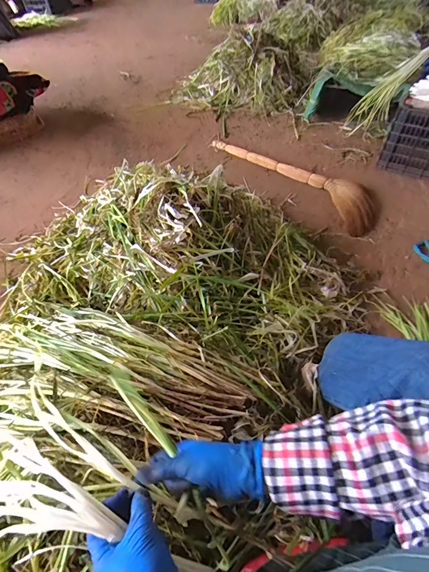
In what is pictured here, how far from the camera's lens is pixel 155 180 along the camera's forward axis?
0.952 meters

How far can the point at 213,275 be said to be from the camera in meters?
0.847

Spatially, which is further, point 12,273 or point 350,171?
point 350,171

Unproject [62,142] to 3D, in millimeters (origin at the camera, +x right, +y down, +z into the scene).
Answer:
(-822, -781, 1709)

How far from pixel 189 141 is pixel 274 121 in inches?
19.99

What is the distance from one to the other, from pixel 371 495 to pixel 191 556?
1.079 feet

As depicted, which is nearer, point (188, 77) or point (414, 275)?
point (414, 275)

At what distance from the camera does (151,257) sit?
2.822 ft

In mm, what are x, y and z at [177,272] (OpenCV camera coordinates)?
(-97, -35, 827)

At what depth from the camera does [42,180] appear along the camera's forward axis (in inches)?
57.41

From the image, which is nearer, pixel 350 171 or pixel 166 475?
pixel 166 475

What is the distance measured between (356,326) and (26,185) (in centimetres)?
148.0

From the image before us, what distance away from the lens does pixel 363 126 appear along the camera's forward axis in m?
1.620

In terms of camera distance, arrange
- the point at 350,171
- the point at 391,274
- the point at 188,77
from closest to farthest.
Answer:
the point at 391,274, the point at 350,171, the point at 188,77

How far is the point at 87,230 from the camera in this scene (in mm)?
1034

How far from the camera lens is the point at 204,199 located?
0.936 meters

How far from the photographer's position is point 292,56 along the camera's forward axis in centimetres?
185.5

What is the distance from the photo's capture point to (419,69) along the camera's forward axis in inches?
60.79

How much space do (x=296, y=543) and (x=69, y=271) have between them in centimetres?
86.7

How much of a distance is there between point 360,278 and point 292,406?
585mm

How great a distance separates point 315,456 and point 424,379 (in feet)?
0.698

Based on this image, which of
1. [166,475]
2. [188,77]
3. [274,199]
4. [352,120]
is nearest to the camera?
[166,475]

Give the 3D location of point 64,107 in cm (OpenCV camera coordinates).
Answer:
(-92.2, -109.6, 193.6)
